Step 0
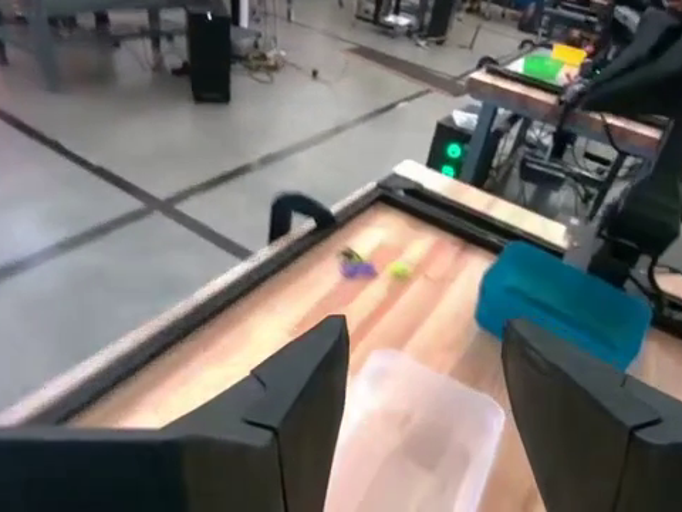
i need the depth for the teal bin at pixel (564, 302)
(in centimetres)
~56 centimeters.

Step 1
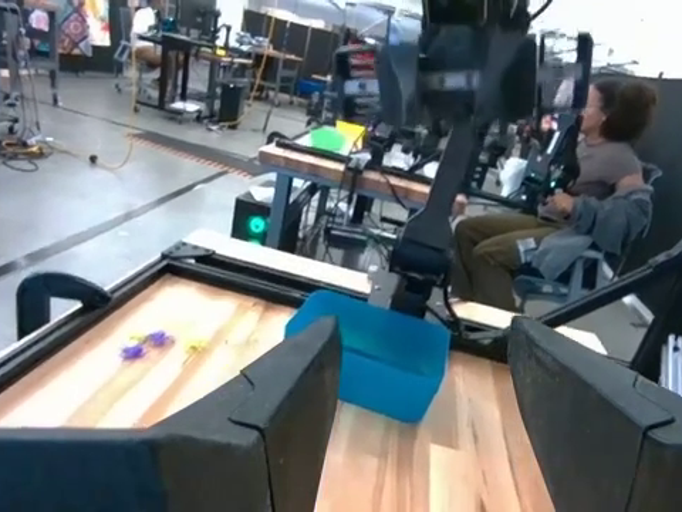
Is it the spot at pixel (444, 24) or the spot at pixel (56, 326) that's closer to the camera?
The spot at pixel (444, 24).

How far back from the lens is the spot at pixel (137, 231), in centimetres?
~285 centimeters.

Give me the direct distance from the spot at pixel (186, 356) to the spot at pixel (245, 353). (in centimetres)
~7 centimeters.

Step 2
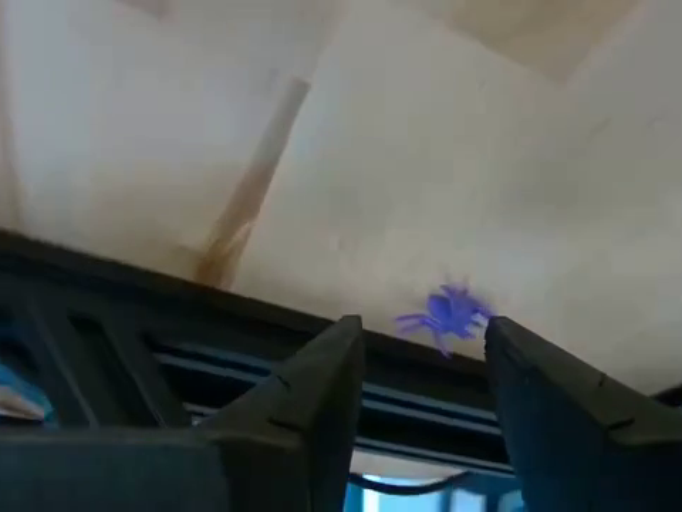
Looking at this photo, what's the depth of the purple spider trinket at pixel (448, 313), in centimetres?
~15 centimeters.

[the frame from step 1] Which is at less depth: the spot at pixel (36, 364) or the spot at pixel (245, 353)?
The spot at pixel (36, 364).

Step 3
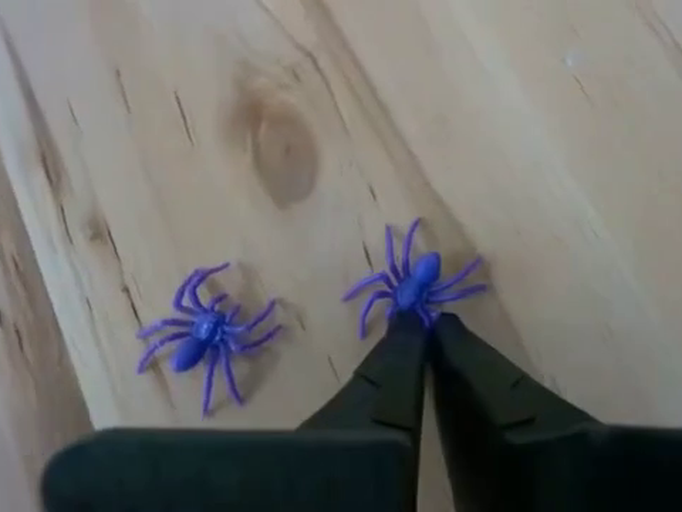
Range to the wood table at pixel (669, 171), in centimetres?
~10 centimeters.

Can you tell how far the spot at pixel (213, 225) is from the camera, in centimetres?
~10 centimeters.

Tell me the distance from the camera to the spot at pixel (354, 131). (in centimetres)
~10 centimeters.

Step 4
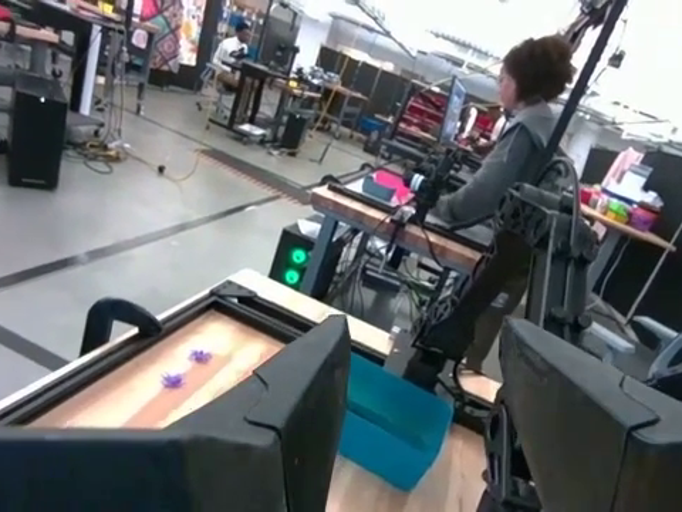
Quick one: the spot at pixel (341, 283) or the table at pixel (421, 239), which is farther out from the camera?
The spot at pixel (341, 283).

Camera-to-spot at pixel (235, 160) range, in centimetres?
~513 centimeters.

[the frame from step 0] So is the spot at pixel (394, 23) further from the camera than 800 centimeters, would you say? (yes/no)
No.

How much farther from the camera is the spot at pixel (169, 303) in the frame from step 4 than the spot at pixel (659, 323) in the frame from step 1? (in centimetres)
174 centimeters.

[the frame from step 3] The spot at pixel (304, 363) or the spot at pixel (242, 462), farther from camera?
The spot at pixel (304, 363).

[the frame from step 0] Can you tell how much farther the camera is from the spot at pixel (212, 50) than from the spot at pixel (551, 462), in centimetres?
~302 centimeters.

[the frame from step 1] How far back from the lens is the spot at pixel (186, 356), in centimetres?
~55 centimeters.

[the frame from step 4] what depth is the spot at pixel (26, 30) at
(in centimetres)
~321 centimeters.

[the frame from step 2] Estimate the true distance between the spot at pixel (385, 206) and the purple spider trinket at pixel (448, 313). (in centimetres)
~5 centimeters.

